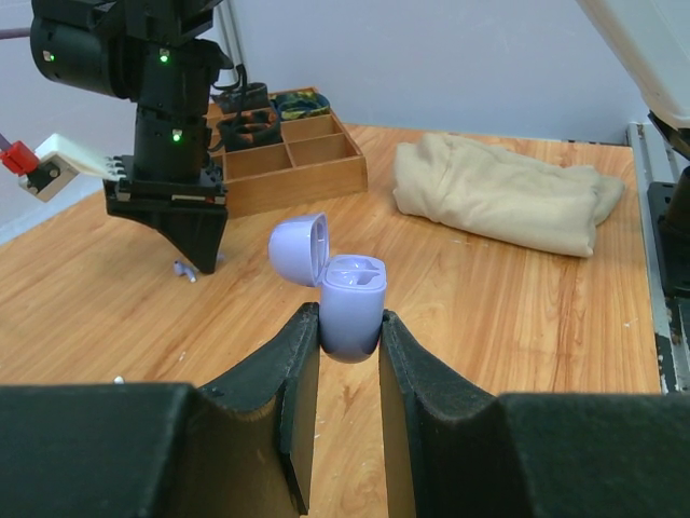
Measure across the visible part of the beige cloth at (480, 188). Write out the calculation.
Physical size: about 23.4 cm
Edges: (393, 169), (607, 217)
Size in pixels = sqrt((607 - 393)^2 + (217 - 169)^2) = 219 px
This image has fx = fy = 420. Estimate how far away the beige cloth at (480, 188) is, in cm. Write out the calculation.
Depth = focal length * physical size / size in pixels = 420 * 23.4 / 219 = 44.9 cm
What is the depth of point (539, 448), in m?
0.03
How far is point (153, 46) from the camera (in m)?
0.31
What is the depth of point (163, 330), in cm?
38.0
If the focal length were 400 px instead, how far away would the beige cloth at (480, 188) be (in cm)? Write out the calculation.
Depth = focal length * physical size / size in pixels = 400 * 23.4 / 219 = 42.7 cm
